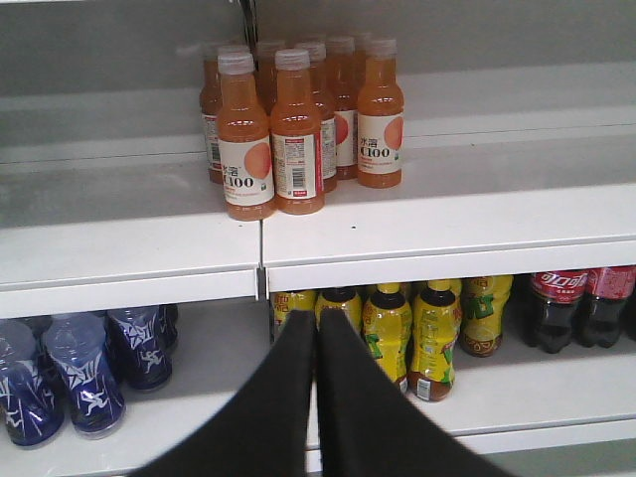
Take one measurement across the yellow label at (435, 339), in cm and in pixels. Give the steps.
Physical span ~ 5.4 cm
Endpoints: (414, 337), (454, 342)
Apparent span = sqrt((454 - 414)**2 + (342 - 337)**2) = 40 px
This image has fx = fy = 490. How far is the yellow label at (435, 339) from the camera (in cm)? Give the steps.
Depth = focal length * physical span / apparent span = 490 * 5.4 / 40 = 66.2 cm
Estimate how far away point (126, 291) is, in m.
0.516
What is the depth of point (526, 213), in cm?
61.6
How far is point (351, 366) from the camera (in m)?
0.089
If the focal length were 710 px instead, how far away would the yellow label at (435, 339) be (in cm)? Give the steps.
Depth = focal length * physical span / apparent span = 710 * 5.4 / 40 = 95.9 cm
